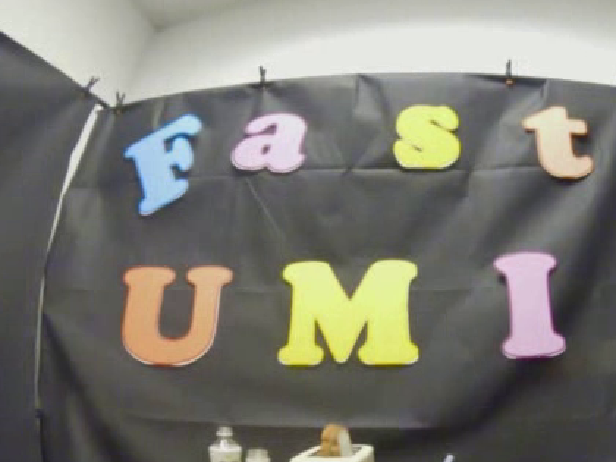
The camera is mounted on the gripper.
Depth to the spot at 238,349, please. Use feet. Number only.
Answer:
3.7
Depth to the spot at 255,424, please. Use feet. Number only.
Answer:
3.4
Depth to the spot at 201,241, please. Use feet. Number only.
Answer:
4.3
Depth to the spot at 360,179, please. Use feet. Number only.
Answer:
4.2
Depth to the spot at 250,153, please. Use feet. Number only.
Answer:
4.7
Depth to the spot at 239,402, please. Use feet. Number only.
Answer:
3.5
